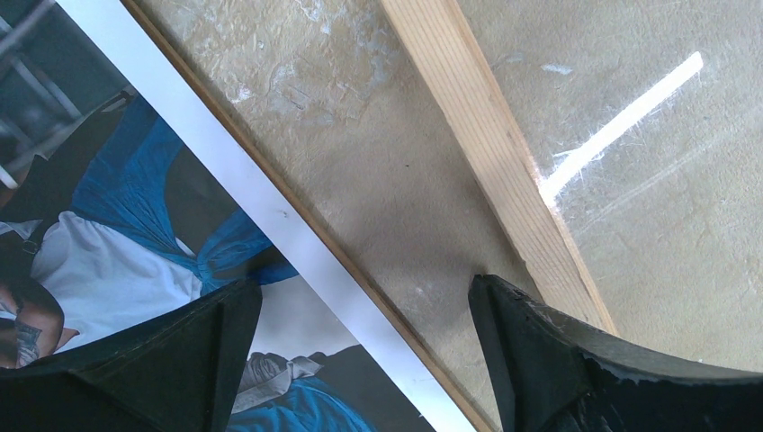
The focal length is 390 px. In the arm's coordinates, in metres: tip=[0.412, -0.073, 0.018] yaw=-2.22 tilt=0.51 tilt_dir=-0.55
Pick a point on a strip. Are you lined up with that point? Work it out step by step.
Strip: at (427, 22)
Where the gripper would land: (367, 282)
Error right in the picture: about 0.019 m
Error up in the picture: about 0.090 m
Picture right, in the arm's axes = (cos(yaw), sin(yaw)) = (cos(-2.22), sin(-2.22)) = (-0.605, -0.797)
Picture up, in the arm's axes = (-sin(yaw), cos(yaw)) = (0.797, -0.605)
Move = error right * picture right + error up * picture up = 0.019 * (-0.605, -0.797) + 0.090 * (0.797, -0.605) = (0.060, -0.070) m
Goal = tip + move = (0.412, -0.073) + (0.060, -0.070) = (0.472, -0.143) m
Distance to move = sqrt(0.060^2 + (-0.070)^2) = 0.092 m
Lined up (within 0.02 m)? 0.092 >= 0.02, so no
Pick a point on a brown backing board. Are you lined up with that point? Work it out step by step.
Brown backing board: at (237, 132)
Where the gripper would land: (367, 282)
Error right in the picture: about -0.044 m
Error up in the picture: about 0.057 m
Picture right, in the arm's axes = (cos(yaw), sin(yaw)) = (cos(-2.22), sin(-2.22)) = (-0.605, -0.797)
Picture up, in the arm's axes = (-sin(yaw), cos(yaw)) = (0.797, -0.605)
Move = error right * picture right + error up * picture up = -0.044 * (-0.605, -0.797) + 0.057 * (0.797, -0.605) = (0.072, 0.001) m
Goal = tip + move = (0.412, -0.073) + (0.072, 0.001) = (0.484, -0.072) m
Distance to move = sqrt(0.072^2 + 0.001^2) = 0.072 m
Lined up (within 0.02 m)? 0.072 >= 0.02, so no
